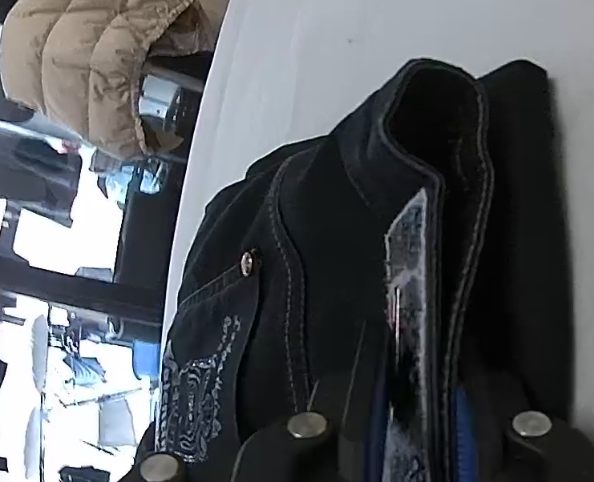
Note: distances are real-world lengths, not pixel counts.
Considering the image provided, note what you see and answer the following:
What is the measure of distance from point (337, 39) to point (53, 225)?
3119mm

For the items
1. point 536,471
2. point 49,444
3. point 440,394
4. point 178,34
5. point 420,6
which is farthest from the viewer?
point 49,444

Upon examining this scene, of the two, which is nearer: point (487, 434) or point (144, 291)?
point (487, 434)

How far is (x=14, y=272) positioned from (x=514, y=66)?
151.6 cm

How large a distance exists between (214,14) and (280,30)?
55.63 inches

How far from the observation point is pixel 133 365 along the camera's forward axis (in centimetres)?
263.8

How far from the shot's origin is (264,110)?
37.7 centimetres

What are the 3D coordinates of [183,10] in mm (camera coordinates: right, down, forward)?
(-380, -690, 1393)

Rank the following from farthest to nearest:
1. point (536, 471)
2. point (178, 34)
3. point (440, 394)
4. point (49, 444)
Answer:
1. point (49, 444)
2. point (178, 34)
3. point (440, 394)
4. point (536, 471)

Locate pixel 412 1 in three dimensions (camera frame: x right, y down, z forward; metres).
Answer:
(0.052, -0.115, 0.214)

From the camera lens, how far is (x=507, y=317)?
112 mm

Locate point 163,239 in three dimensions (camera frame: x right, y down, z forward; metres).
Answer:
(-0.467, 0.002, 1.679)

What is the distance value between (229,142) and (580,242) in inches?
14.71

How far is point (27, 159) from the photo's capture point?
8.164 ft

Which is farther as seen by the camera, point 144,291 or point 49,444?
point 49,444

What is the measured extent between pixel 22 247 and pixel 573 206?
3312mm

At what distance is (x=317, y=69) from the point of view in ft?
0.98

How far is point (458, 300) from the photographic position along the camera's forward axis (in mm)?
106

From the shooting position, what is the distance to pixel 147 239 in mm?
1639

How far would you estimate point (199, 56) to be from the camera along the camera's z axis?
160.4 centimetres

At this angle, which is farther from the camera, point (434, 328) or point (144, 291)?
point (144, 291)

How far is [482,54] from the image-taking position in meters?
0.16
